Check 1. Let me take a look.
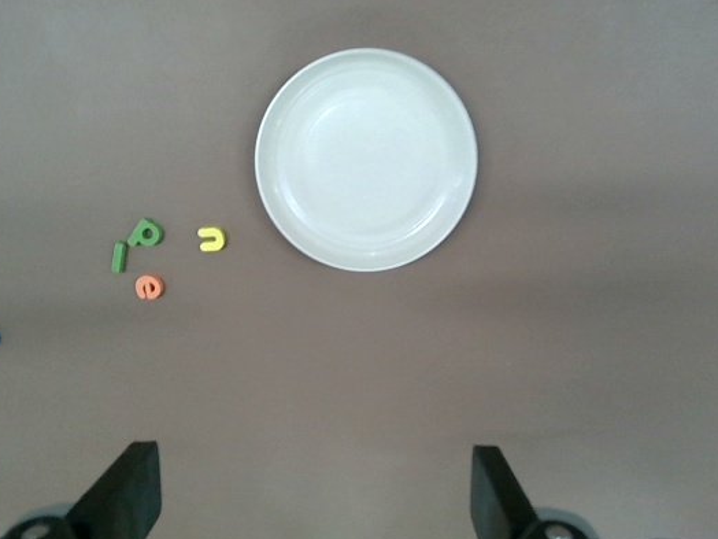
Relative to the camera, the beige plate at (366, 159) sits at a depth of 494 millimeters.
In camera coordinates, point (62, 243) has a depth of 529 millimeters.
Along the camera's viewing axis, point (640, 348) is 549 millimeters out.
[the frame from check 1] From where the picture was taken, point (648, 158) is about 490 millimeters away.
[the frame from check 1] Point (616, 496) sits 606 millimeters from the camera.
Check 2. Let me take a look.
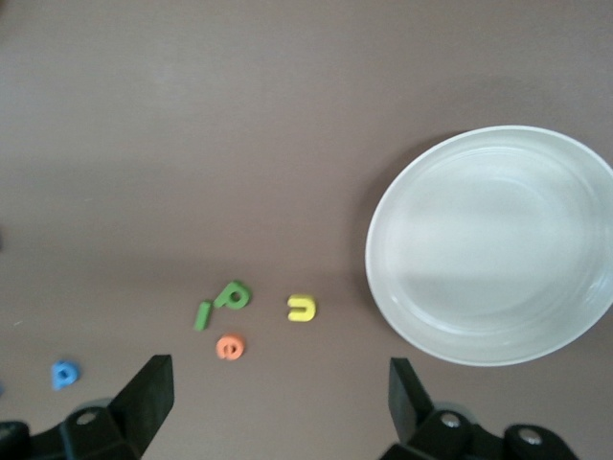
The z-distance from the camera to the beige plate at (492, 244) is 308 millimeters.
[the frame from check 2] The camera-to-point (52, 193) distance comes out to 351 millimeters.
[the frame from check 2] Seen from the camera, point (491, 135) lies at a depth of 272 millimeters.
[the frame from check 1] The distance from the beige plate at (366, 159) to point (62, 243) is 317 millimeters.
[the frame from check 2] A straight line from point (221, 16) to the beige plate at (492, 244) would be 287 millimeters long.
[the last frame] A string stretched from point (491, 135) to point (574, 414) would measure 275 millimeters.
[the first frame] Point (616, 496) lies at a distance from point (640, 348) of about 187 millimeters.
